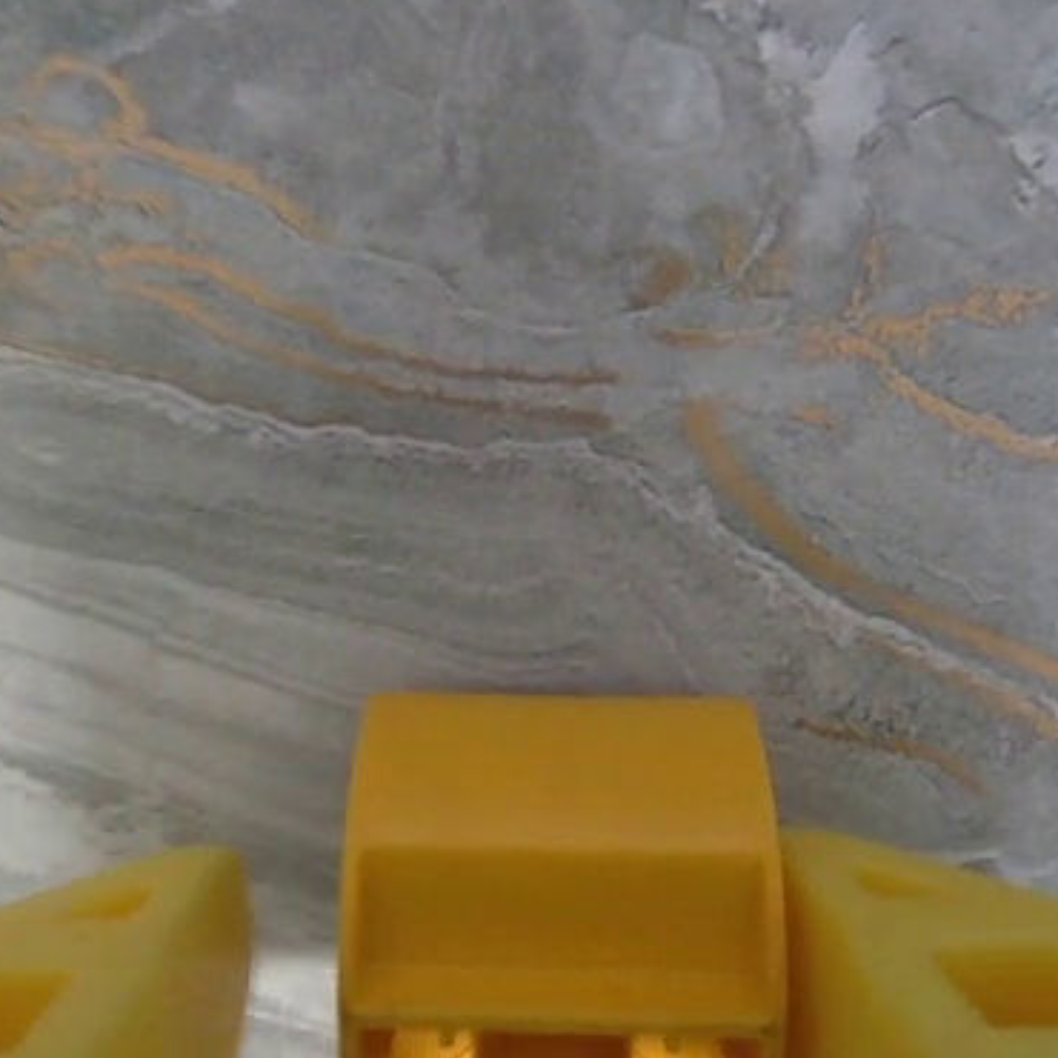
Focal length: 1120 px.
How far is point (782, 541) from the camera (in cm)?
9.4
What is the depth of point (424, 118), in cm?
8.8
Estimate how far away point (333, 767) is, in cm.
9.9
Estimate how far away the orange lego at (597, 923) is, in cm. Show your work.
Real size: about 3.1 cm
Endpoints: (341, 923), (784, 923)
Size in the image = 784 - 341 = 443 px
Depth = focal length * real size / size in the image = 1120 * 3.1 / 443 = 7.8 cm
